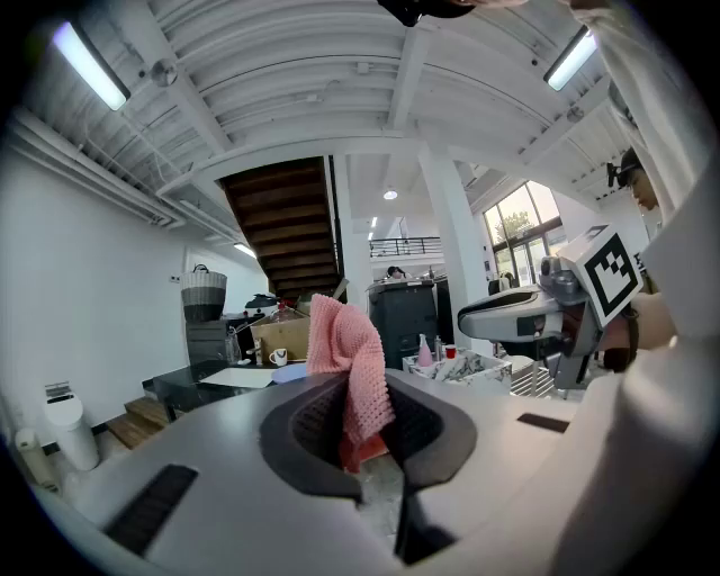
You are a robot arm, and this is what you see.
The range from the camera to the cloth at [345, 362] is 9.9 cm.
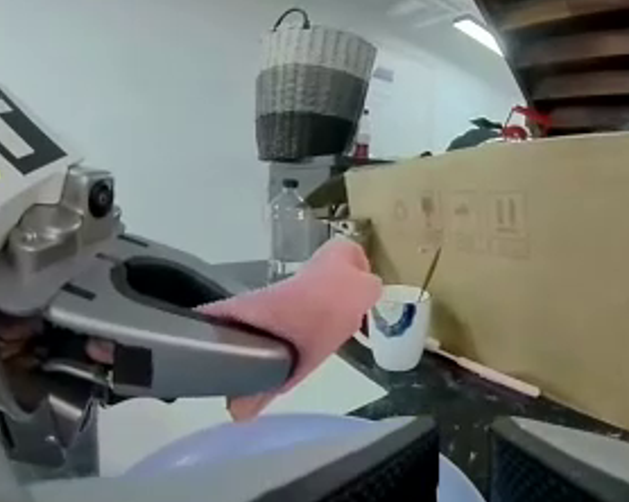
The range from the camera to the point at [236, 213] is 254.4 cm.
